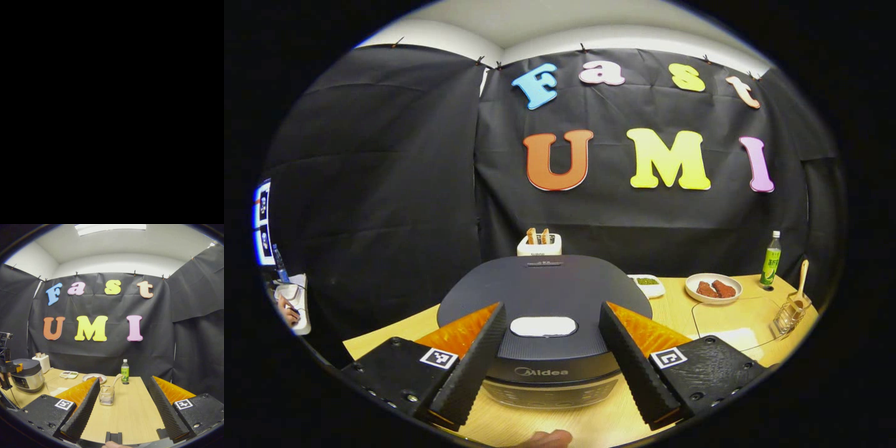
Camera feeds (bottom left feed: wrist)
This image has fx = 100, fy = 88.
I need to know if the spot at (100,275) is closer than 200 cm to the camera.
yes

